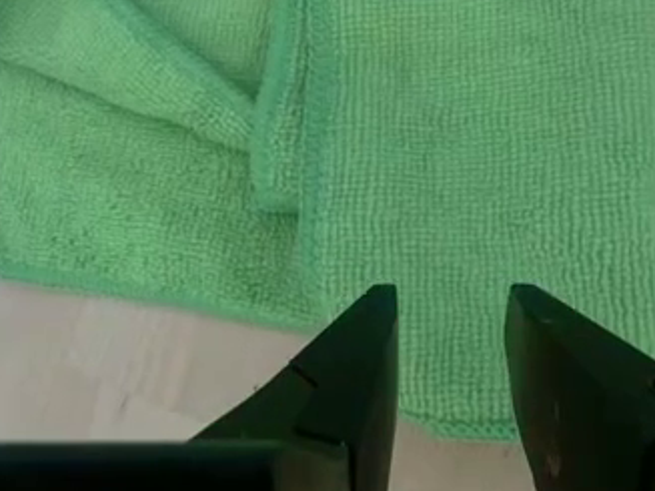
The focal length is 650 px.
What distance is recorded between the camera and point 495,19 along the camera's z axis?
15.5cm

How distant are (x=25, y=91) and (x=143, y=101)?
42 mm

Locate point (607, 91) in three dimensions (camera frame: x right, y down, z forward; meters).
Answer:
(0.067, -0.037, 0.147)

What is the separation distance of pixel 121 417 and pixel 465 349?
0.314ft

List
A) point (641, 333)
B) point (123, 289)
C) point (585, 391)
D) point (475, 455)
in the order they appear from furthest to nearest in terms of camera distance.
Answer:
1. point (123, 289)
2. point (475, 455)
3. point (641, 333)
4. point (585, 391)

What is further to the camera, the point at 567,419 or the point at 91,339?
the point at 91,339

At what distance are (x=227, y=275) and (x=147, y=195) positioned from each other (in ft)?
0.107

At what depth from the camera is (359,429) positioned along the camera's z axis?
0.066m

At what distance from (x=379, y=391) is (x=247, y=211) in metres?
0.106

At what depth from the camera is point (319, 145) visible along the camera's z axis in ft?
0.527

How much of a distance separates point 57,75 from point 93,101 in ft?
0.037

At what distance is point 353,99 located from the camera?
0.160m

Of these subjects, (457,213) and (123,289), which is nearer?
(457,213)

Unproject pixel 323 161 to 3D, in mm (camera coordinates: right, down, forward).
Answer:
(-1, -21, 160)

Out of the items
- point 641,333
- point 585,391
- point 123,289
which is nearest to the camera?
point 585,391

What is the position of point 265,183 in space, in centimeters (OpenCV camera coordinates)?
(-1.5, -1.6, 16.6)

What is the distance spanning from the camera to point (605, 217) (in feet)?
0.473

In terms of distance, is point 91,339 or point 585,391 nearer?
point 585,391

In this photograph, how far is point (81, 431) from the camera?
0.604ft

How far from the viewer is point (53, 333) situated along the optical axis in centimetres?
18.8

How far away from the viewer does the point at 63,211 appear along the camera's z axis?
19.0cm

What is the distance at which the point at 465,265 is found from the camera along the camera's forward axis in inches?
5.92
